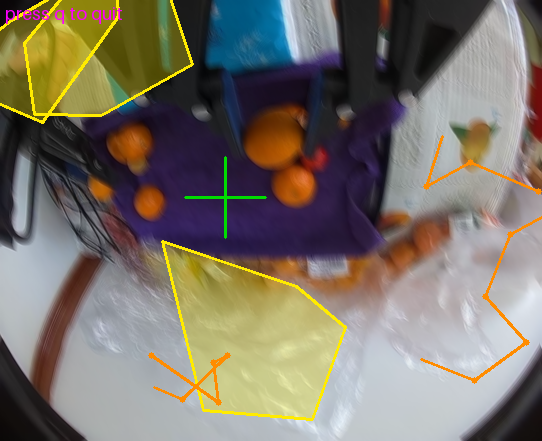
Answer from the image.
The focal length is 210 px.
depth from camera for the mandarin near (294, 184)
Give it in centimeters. 18.7
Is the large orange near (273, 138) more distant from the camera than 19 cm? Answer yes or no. no
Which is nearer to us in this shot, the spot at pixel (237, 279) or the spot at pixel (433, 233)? spot at pixel (433, 233)
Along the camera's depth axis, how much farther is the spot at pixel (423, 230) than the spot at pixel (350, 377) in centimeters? 10.4
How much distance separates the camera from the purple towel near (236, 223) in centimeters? 27.2
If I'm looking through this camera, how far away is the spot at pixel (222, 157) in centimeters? 21.2
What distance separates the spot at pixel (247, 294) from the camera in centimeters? 24.1
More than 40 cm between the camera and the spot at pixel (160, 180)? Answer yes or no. no
